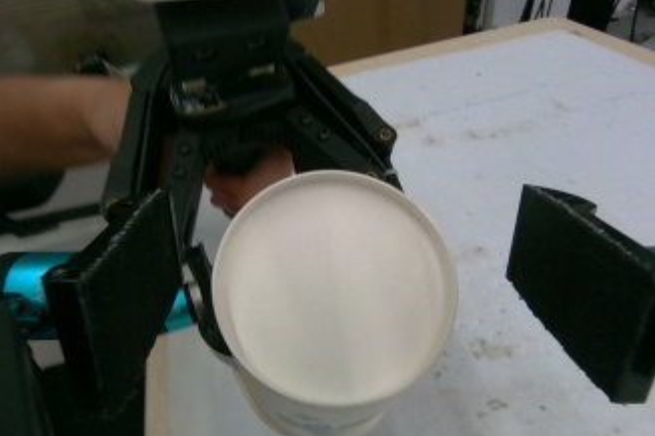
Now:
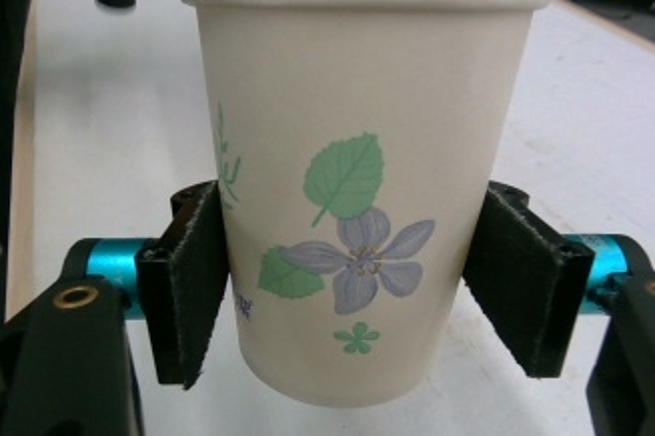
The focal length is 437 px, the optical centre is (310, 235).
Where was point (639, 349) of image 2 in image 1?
on the gripper
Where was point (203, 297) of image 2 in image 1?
on the gripper
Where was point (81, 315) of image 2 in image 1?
on the gripper
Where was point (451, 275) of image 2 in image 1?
on the gripper
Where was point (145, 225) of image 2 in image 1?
hidden
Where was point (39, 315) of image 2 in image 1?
on the gripper
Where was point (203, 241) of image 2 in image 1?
on the gripper
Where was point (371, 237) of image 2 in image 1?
out of view
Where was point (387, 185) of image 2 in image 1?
out of view
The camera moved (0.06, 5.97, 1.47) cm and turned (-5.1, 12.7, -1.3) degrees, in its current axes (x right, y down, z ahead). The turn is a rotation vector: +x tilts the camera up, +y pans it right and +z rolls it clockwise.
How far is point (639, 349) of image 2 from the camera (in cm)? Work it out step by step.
Match in image 1: it moves with the camera, so can't triangulate
Depth: about 6.0 cm
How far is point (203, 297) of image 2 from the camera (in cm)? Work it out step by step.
Match in image 1: it moves with the camera, so can't triangulate
Depth: about 8.8 cm
